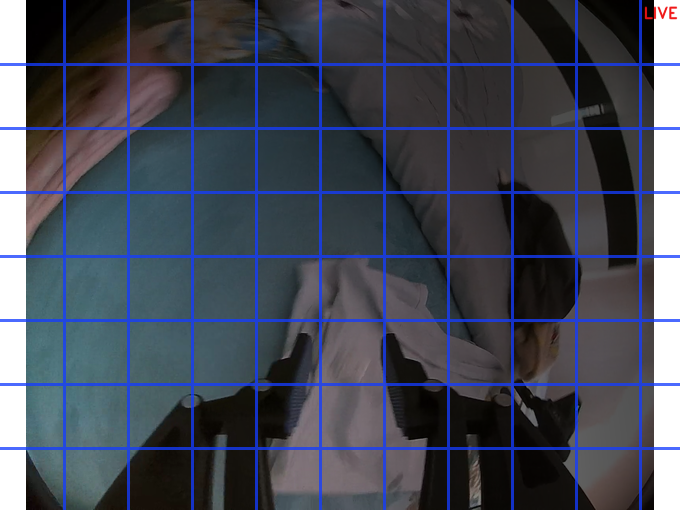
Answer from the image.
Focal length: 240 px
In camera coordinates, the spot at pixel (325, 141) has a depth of 22 cm.
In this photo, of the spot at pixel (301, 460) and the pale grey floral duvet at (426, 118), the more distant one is the pale grey floral duvet at (426, 118).
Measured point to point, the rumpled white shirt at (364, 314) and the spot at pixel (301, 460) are 15 cm apart.
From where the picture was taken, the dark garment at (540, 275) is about 41 cm away.
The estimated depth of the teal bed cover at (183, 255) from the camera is 14 cm.
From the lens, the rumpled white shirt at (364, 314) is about 21 cm away.
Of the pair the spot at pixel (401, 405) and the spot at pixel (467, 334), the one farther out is the spot at pixel (467, 334).
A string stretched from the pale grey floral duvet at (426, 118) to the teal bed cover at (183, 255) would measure 30 cm.
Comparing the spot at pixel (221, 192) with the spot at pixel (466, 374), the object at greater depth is the spot at pixel (466, 374).
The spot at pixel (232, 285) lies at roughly 16 cm from the camera.
